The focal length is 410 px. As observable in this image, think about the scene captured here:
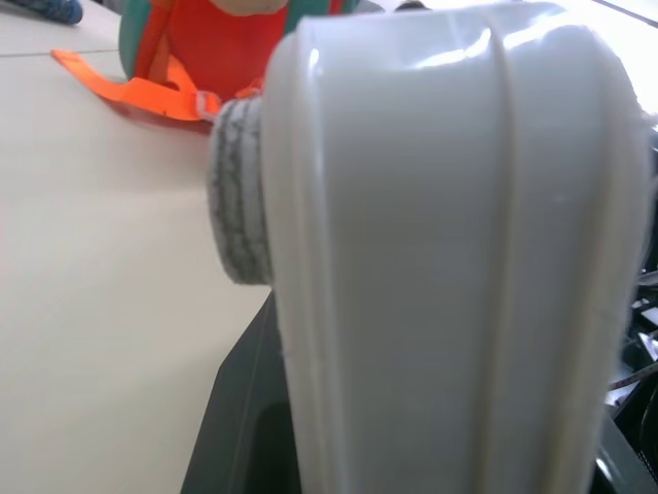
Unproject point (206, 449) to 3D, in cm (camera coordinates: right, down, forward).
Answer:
(-1.7, 2.8, 5.5)

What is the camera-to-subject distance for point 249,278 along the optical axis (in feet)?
0.186

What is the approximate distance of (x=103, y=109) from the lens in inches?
11.70

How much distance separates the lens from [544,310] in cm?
5.2

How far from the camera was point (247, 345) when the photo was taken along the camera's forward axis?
2.62 inches

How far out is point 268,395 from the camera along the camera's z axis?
2.31 inches

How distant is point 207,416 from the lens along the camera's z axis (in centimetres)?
5.8

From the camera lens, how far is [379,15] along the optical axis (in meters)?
0.054

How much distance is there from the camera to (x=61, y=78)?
12.08 inches

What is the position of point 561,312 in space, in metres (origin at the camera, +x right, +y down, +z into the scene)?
(0.030, 0.008, 0.052)

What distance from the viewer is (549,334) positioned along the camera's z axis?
2.07 inches
